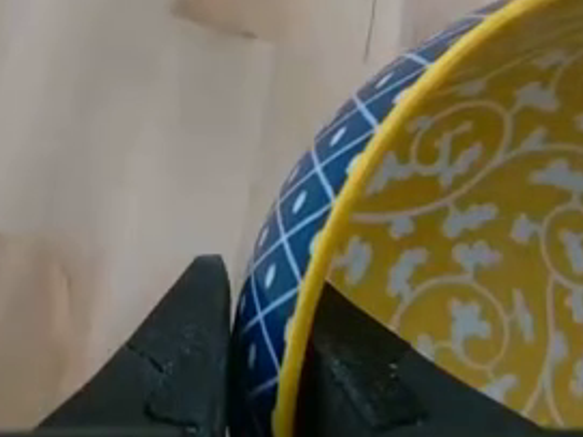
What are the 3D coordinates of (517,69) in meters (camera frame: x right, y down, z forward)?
(0.037, -0.025, 0.120)

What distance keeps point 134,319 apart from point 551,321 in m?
0.131

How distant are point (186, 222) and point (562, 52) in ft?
0.481

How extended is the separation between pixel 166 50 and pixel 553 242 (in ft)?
0.513

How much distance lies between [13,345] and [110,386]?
16.8 cm

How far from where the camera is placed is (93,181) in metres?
0.232

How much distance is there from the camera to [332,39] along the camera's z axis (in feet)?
0.878

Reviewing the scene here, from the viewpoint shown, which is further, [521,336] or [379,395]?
[521,336]

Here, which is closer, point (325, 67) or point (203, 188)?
point (203, 188)

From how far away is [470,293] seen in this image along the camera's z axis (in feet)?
0.455

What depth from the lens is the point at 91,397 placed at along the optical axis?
6.3 cm

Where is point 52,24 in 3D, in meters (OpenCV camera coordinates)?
(-0.087, -0.070, 0.239)

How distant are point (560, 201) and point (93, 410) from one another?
0.353 feet

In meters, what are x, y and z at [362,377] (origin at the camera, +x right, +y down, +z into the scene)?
(0.006, 0.015, 0.071)

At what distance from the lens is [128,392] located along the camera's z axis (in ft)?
0.211

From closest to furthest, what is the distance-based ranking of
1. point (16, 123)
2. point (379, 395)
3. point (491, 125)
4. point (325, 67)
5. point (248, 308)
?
point (379, 395) < point (248, 308) < point (491, 125) < point (16, 123) < point (325, 67)

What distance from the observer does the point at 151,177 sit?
0.238m

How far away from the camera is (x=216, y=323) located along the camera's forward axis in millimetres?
82

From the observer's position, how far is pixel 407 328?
5.24 inches

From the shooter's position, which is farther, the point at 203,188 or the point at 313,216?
the point at 203,188

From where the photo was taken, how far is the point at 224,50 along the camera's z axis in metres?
0.255

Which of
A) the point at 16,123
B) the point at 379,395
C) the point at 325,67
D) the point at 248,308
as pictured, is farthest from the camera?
the point at 325,67

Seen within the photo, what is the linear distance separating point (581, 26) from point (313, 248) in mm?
62
